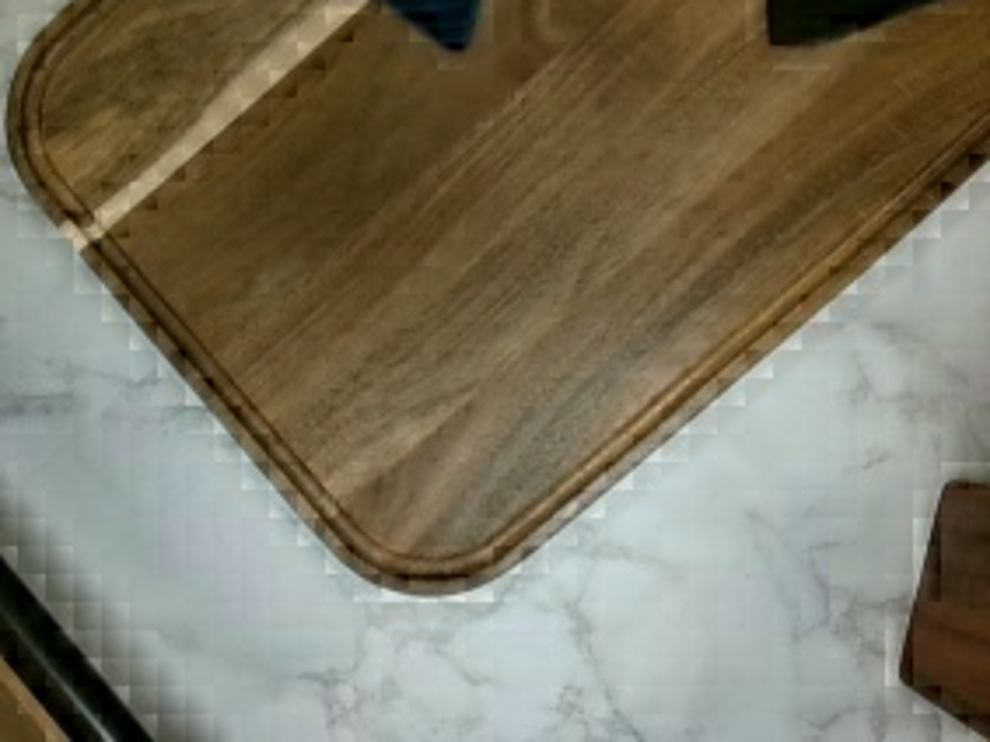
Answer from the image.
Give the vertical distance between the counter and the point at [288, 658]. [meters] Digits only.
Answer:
0.000
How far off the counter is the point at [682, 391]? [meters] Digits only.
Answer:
0.016
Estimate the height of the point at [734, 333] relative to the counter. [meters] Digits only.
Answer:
0.015
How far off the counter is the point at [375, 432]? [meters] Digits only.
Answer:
0.016
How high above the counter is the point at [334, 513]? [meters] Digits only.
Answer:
0.016
